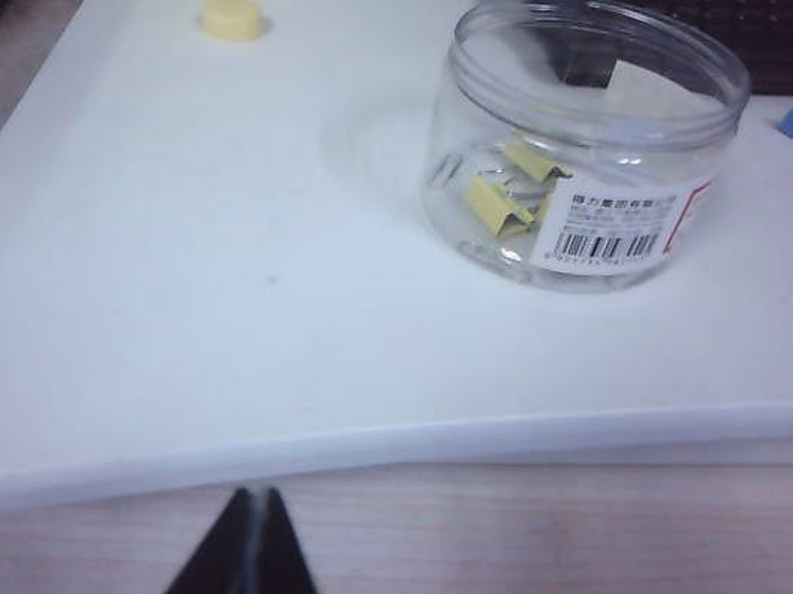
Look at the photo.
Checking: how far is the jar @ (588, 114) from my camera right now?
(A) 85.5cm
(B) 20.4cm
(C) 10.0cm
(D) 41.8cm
B
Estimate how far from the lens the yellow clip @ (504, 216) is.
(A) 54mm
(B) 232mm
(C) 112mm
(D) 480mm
B
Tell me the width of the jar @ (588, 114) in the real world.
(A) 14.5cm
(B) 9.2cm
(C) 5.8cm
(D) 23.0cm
B
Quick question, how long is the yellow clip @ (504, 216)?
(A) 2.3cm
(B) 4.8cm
A
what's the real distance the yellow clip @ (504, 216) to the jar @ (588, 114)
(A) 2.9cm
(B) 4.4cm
B
